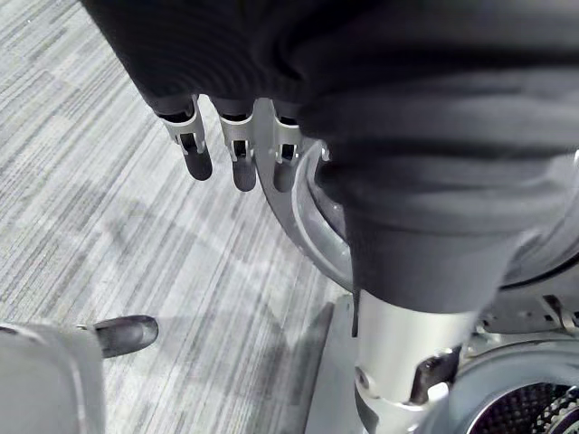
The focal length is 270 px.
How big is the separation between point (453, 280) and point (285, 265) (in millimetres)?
668

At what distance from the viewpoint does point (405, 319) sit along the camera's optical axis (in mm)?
71

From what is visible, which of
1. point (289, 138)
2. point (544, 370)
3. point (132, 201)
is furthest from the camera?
point (132, 201)

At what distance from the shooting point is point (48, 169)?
0.56 meters

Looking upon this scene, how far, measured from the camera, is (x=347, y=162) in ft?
0.20

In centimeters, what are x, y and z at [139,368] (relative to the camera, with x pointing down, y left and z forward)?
(26.8, 29.4, 51.5)

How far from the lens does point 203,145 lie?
15.5cm

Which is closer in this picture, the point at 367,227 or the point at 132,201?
the point at 367,227

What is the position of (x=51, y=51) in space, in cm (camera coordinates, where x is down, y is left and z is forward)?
(-41.7, 58.1, 63.9)

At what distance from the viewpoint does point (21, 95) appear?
22.90 inches

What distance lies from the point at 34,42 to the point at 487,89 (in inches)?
37.93

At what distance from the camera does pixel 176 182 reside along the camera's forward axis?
26.16 inches

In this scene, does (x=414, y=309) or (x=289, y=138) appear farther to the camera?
(x=289, y=138)

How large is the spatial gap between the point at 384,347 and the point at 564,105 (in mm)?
68

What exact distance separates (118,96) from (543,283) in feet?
2.93

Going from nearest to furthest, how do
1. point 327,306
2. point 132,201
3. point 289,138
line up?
point 289,138 < point 132,201 < point 327,306

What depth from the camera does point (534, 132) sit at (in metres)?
0.05

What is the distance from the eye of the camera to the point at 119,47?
0.07 metres

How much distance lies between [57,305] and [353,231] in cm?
63.2

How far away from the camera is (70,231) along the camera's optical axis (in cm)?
53.9

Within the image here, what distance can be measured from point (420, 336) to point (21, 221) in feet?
2.31

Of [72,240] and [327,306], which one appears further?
[327,306]

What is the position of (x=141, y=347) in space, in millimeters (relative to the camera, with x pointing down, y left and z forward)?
(231, 294, 521)
